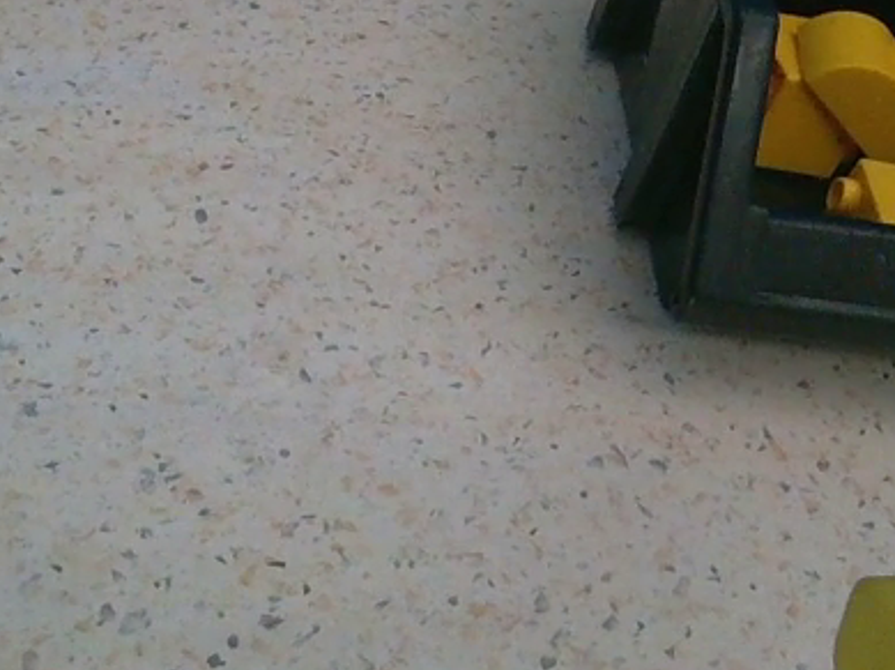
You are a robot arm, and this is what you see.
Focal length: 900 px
Input: Distance the end effector must still advance to draw level with the black container @ <861, 268>? Reply in plain English.
Output: The approach depth from the fingertips to the black container @ <861, 268> is about 11.3 cm.
Input: From the wrist camera, does the black container @ <861, 268> show up left or right of the gripper? Reply in plain English.
Output: Relative to the end effector, the black container @ <861, 268> falls on the right.
